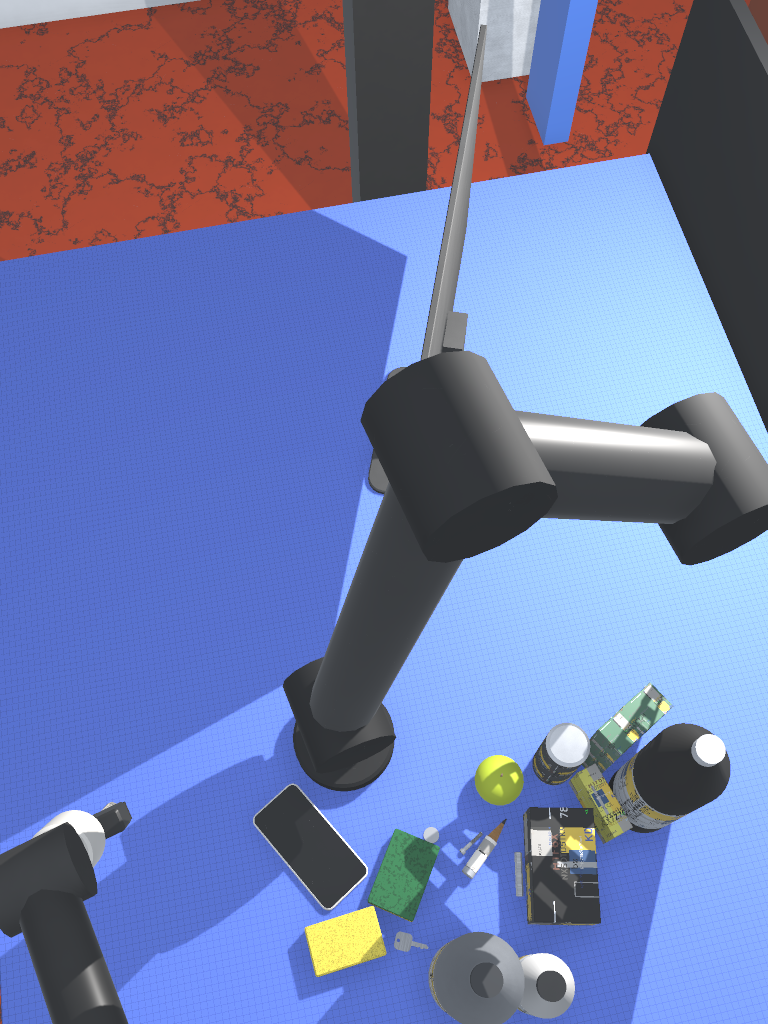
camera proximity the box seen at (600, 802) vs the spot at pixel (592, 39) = the box seen at (600, 802)
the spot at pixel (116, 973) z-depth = 4.0 ft
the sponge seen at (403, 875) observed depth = 4.0 ft
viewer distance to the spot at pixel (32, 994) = 3.9 ft
